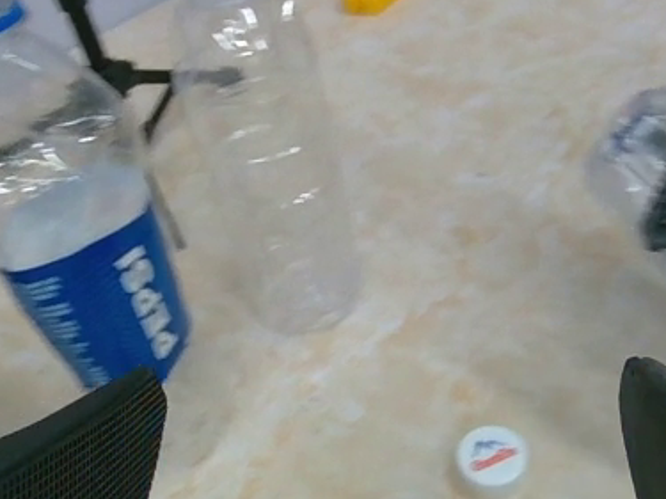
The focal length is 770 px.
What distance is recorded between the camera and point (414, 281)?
0.43m

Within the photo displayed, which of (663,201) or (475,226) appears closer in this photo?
(663,201)

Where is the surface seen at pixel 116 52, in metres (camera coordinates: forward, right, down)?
(0.687, -0.186, -0.170)

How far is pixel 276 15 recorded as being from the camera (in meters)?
0.32

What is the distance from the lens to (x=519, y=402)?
0.36 meters

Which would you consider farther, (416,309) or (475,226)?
(475,226)

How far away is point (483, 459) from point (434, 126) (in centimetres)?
27.0

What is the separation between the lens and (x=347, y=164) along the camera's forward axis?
0.52 m

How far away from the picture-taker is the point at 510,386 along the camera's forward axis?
37.2cm

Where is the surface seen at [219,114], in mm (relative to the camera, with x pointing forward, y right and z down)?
(325, -46, -56)

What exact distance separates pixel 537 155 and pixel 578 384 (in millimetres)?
183

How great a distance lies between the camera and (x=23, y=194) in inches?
10.20

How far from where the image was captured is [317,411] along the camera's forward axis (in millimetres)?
380

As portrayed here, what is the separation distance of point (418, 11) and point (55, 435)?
1.998 ft

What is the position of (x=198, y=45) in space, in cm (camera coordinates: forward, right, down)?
(31.4, -5.3, -8.1)

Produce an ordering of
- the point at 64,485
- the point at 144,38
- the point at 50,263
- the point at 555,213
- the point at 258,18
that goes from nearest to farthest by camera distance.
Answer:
the point at 64,485 < the point at 50,263 < the point at 258,18 < the point at 555,213 < the point at 144,38

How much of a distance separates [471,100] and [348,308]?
0.698 ft

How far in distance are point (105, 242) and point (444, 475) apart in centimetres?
18.0

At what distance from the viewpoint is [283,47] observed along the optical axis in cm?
32.0

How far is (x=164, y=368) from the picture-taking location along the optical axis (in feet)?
1.06

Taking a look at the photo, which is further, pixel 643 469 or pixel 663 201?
pixel 663 201

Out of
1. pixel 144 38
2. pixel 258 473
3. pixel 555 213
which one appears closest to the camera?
pixel 258 473

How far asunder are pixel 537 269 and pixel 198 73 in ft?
0.71
